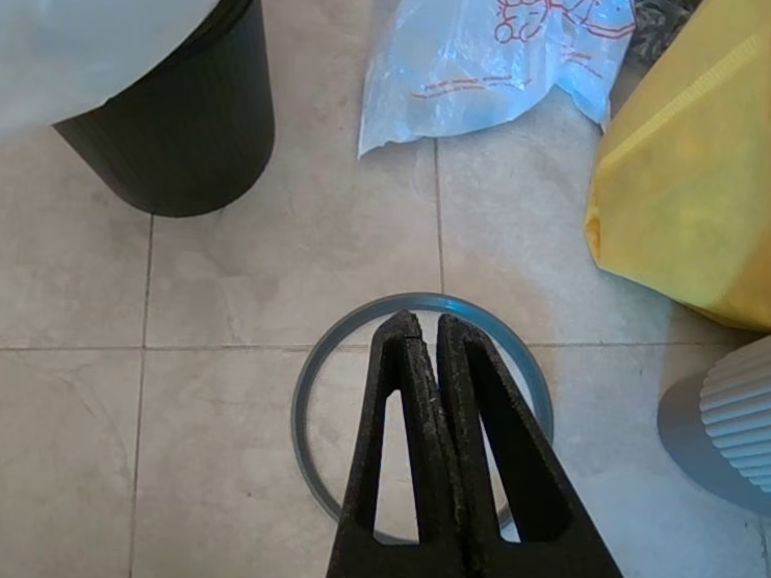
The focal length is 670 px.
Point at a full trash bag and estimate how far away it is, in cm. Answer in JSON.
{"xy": [493, 57], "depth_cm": 66.2}
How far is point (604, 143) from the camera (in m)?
0.663
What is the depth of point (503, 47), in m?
0.656
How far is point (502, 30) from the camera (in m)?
0.647
